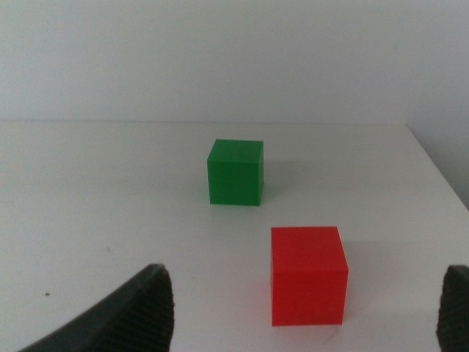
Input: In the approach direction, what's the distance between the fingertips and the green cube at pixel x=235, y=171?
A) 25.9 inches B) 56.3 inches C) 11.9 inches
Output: C
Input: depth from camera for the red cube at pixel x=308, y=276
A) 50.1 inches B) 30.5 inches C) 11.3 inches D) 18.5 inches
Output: C
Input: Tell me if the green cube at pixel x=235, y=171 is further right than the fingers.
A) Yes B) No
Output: B
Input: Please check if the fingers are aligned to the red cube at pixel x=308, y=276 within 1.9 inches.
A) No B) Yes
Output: A
